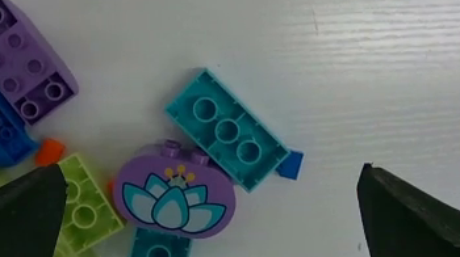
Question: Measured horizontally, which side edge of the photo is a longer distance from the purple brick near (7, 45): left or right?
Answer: right

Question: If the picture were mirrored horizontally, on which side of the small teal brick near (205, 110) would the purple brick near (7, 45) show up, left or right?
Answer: right

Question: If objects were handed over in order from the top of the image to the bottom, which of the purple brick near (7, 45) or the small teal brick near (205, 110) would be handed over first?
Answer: the purple brick

